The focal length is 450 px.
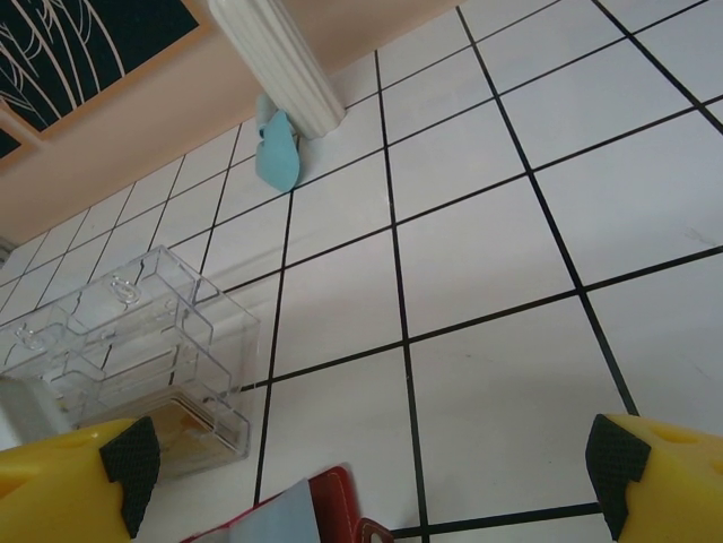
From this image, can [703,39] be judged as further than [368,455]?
Yes

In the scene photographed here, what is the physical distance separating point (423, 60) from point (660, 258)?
0.33 m

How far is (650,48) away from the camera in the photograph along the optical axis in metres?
0.31

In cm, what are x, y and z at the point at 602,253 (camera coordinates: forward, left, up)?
(23.7, -12.9, 1.2)

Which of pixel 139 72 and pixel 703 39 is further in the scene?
pixel 139 72

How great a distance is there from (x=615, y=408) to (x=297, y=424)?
0.17 metres

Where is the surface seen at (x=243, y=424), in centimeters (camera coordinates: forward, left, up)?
(28.8, 7.6, -9.6)

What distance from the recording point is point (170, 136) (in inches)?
25.05

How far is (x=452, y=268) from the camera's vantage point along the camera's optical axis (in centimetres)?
28.0

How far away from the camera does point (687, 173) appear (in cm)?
24.0

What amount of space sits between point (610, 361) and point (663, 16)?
27.4 centimetres

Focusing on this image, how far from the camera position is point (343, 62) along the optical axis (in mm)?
539

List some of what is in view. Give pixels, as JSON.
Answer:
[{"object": "clear box", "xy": [124, 339]}]

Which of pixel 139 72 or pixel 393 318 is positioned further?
pixel 139 72

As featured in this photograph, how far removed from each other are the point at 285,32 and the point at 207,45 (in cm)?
21.5

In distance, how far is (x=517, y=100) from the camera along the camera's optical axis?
0.34 m

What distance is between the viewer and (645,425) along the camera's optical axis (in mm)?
81

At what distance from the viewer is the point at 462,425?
0.723 feet
